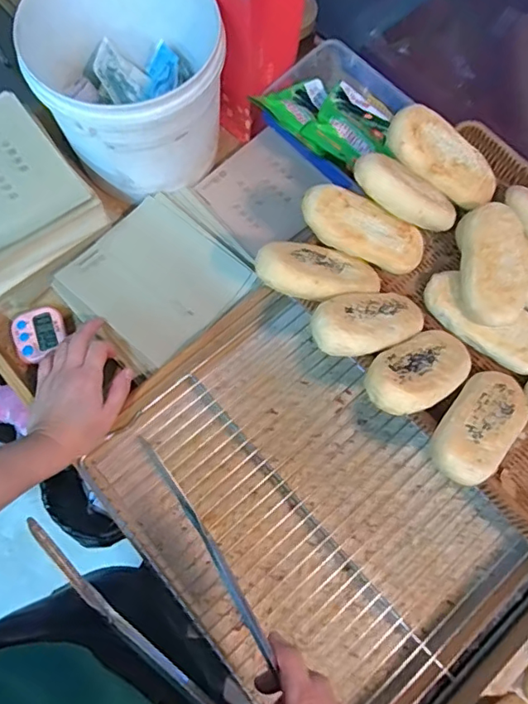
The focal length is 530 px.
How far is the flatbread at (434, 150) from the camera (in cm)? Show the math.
Opposite edges: (393, 116), (492, 199)
Actual span ≈ 14.5 cm
Span in pixels = √((492 - 393)² + (199 - 116)²) = 129 px
Depth = focal length × actual span / span in pixels = 530 × 14.5 / 129 = 59.6 cm
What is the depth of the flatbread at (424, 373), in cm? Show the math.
Opposite edges: (369, 398), (467, 349)
Actual span ≈ 10.9 cm
Span in pixels = √((467 - 369)² + (398 - 349)²) = 110 px
Depth = focal length × actual span / span in pixels = 530 × 10.9 / 110 = 52.5 cm
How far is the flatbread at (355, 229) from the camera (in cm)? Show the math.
Opposite edges: (301, 202), (422, 255)
Actual span ≈ 14.4 cm
Span in pixels = √((422 - 301)² + (255 - 202)²) = 132 px
Depth = focal length × actual span / span in pixels = 530 × 14.4 / 132 = 57.8 cm
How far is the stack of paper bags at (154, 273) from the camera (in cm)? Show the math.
Opposite edges: (81, 321), (198, 224)
Actual span ≈ 18.4 cm
Span in pixels = √((198 - 81)² + (321 - 224)²) = 152 px
Depth = focal length × actual span / span in pixels = 530 × 18.4 / 152 = 64.2 cm
